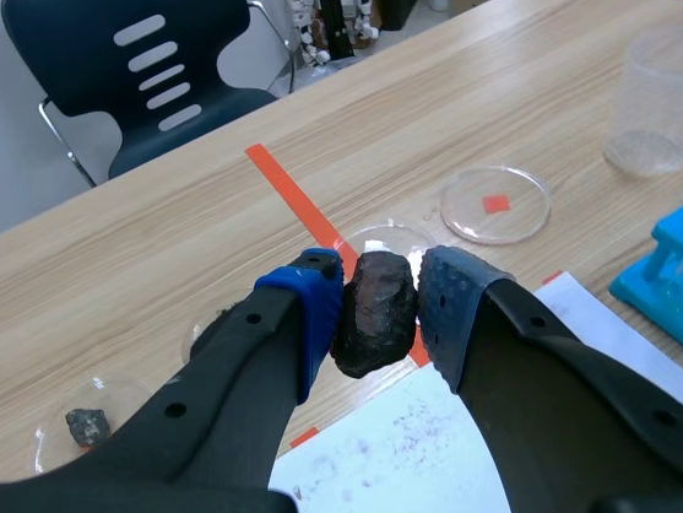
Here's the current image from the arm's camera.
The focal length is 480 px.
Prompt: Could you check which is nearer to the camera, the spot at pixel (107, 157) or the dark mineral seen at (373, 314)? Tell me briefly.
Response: I'd say the dark mineral seen at (373, 314).

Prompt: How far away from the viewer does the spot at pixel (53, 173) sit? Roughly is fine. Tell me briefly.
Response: Somewhere near 107 centimeters.

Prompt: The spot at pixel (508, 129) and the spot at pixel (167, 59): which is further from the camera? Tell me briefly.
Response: The spot at pixel (167, 59).

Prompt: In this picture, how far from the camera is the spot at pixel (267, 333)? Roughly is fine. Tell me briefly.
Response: The camera is 10 centimeters from the spot at pixel (267, 333).

